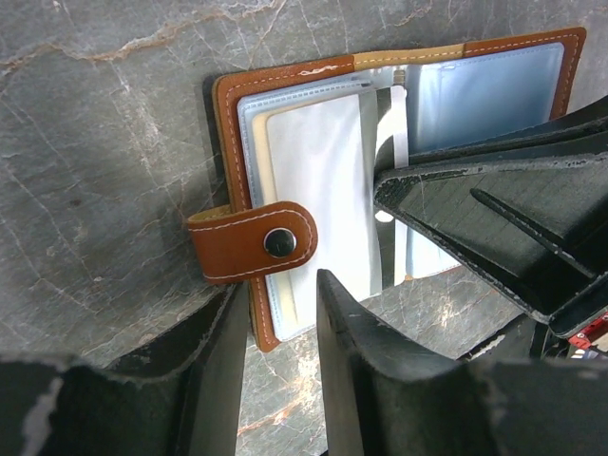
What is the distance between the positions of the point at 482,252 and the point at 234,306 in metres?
0.102

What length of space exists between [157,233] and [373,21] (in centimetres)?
10.9

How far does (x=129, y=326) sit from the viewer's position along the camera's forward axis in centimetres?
13.0

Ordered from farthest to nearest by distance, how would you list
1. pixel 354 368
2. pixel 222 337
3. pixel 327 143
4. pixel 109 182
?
pixel 327 143, pixel 109 182, pixel 222 337, pixel 354 368

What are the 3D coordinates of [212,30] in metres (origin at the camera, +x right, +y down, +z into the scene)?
(-0.027, -0.057, 0.118)

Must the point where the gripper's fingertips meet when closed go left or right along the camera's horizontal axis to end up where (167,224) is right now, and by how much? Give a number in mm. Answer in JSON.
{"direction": "left", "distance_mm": 34}

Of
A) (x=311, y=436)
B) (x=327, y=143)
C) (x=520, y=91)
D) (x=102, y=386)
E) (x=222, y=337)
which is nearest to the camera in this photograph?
(x=102, y=386)

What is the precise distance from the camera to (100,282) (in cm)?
12.0

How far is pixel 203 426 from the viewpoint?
67 millimetres

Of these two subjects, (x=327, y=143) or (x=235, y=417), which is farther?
(x=327, y=143)

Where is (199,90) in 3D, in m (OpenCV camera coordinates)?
(-0.031, -0.041, 0.121)

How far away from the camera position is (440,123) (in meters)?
0.166

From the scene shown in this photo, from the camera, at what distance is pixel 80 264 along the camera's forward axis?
0.115 m

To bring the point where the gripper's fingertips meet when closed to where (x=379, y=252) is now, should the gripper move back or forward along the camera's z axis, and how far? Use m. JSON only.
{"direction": "forward", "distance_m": 0.026}

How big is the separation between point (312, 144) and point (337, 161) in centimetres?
1.3

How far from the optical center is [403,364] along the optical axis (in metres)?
0.071

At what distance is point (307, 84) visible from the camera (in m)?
0.136

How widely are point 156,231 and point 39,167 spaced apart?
0.036 meters

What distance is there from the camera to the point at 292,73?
0.438ft

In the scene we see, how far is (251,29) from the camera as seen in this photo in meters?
0.125

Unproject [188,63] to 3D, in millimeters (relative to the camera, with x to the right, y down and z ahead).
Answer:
(-33, -48, 117)

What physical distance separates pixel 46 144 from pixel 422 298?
19.4cm

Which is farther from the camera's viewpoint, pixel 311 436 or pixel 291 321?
pixel 311 436

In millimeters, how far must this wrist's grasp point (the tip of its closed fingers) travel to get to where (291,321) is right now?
21

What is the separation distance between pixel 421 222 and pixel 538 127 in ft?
0.174

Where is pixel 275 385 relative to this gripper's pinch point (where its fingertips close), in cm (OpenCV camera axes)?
(-0.4, 5.0, 3.1)
